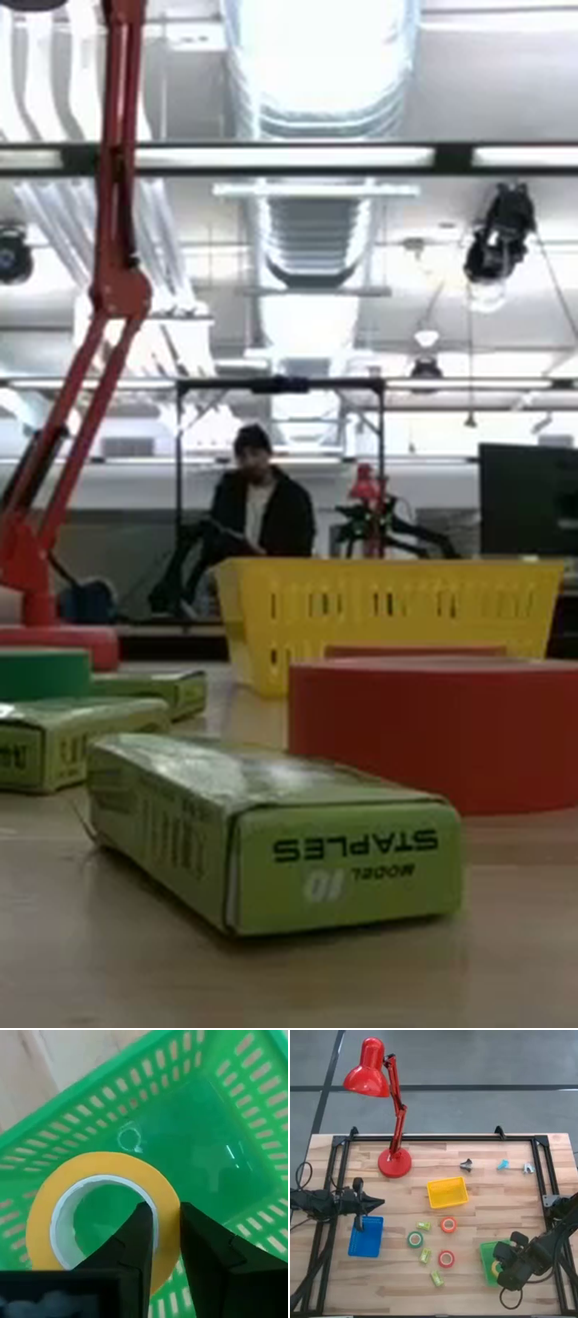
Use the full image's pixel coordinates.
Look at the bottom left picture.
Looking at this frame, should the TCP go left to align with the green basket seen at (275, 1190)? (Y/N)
N
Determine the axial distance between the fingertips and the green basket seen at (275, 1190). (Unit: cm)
5.3 cm
